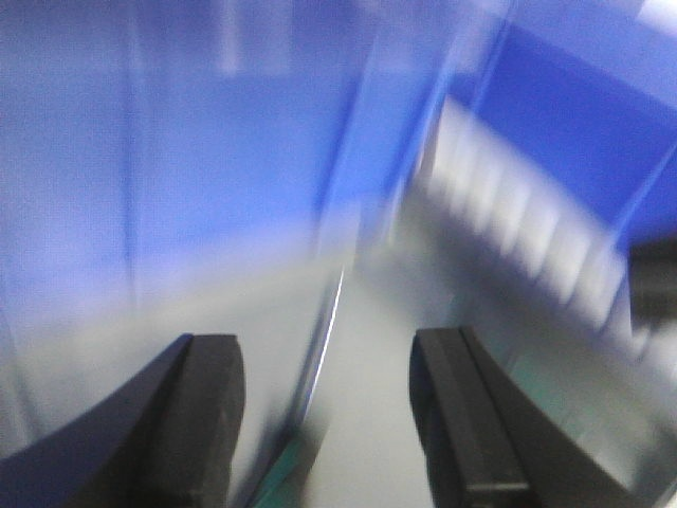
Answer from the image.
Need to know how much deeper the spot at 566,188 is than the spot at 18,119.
About 0.303 m.
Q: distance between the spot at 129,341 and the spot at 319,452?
I'd say 0.128 m.
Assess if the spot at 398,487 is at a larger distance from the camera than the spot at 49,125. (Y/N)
Y
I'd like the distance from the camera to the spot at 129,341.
It's 0.310 m away.
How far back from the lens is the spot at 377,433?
0.297 m or so.
